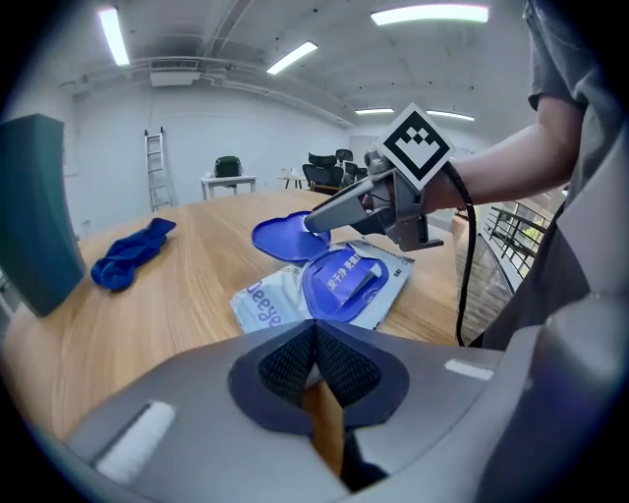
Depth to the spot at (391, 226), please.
6.6in

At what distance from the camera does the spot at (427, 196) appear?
5.5in

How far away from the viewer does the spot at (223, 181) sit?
55.0in

